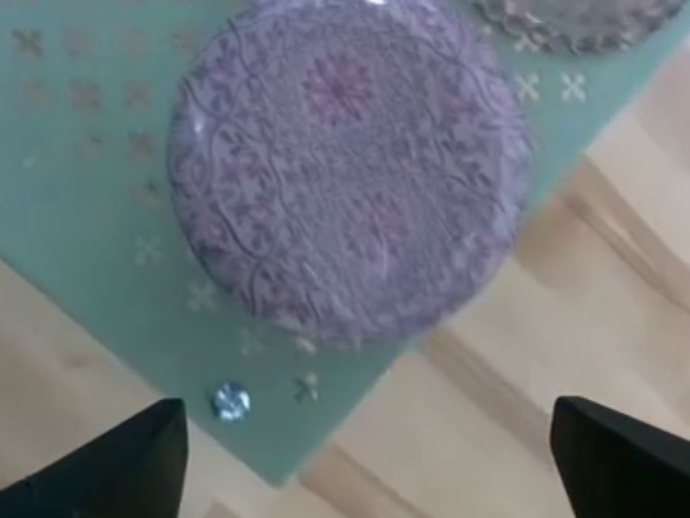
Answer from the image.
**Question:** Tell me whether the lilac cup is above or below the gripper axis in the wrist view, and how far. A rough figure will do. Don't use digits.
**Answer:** Up five centimetres

